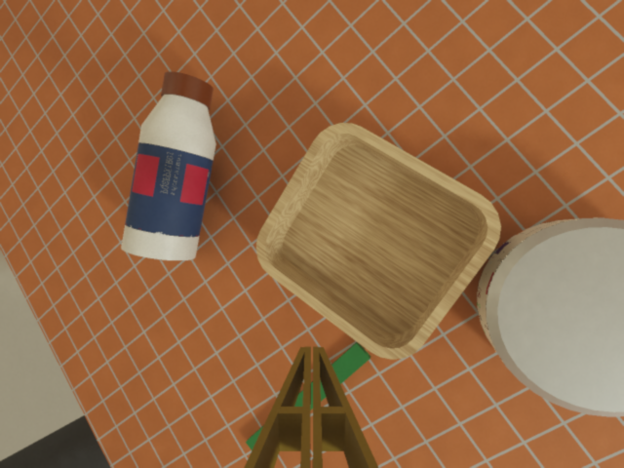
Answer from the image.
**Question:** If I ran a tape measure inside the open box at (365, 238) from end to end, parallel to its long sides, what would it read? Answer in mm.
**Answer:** 94 mm

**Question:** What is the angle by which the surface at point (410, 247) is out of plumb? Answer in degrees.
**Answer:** 90°

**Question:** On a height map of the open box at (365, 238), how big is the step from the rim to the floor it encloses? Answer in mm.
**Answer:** 26 mm

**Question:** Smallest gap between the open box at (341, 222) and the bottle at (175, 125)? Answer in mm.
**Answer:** 49 mm

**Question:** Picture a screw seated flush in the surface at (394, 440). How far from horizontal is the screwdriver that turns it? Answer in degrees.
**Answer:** 90°

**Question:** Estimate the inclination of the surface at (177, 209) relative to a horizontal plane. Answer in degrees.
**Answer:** 55°

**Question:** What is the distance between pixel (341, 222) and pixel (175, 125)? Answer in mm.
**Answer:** 113 mm

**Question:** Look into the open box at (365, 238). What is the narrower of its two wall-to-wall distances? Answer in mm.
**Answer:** 83 mm

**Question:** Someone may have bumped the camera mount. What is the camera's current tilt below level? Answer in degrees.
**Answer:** 72°

